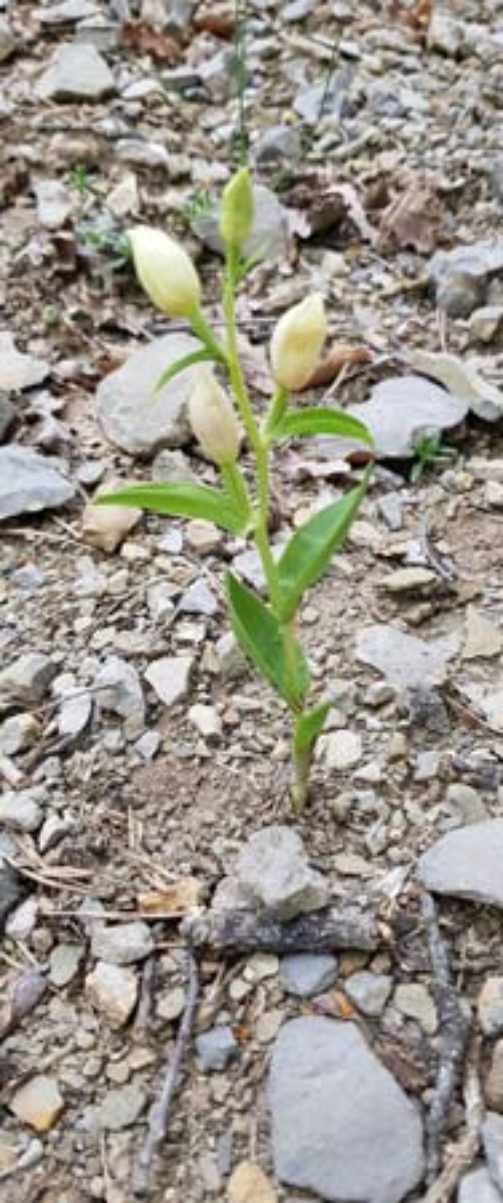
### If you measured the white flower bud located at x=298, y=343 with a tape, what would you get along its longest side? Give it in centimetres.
2.3

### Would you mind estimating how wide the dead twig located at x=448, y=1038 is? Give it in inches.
0.2

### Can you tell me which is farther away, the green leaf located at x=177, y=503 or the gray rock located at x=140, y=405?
gray rock

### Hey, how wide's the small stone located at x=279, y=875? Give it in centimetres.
2.4

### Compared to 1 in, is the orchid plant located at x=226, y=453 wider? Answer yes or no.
yes

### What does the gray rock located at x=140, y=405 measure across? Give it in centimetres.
4.1

